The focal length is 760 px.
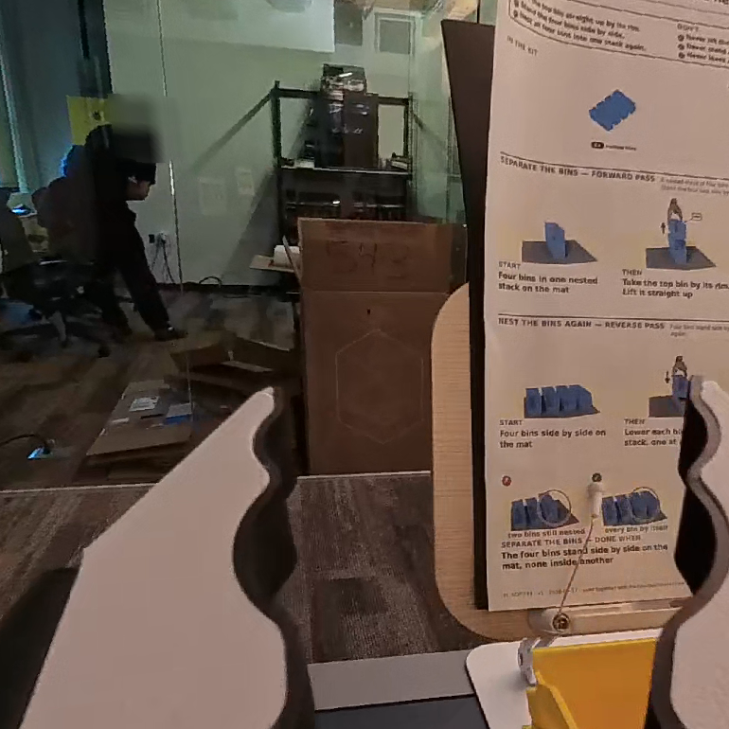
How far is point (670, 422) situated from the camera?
1.602 ft

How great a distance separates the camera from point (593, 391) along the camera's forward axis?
0.486m

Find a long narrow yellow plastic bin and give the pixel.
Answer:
(577, 714)

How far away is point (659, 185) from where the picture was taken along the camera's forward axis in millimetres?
511

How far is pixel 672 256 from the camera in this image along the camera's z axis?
50.4cm

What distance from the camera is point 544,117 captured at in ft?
1.657

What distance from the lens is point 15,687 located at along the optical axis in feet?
0.260
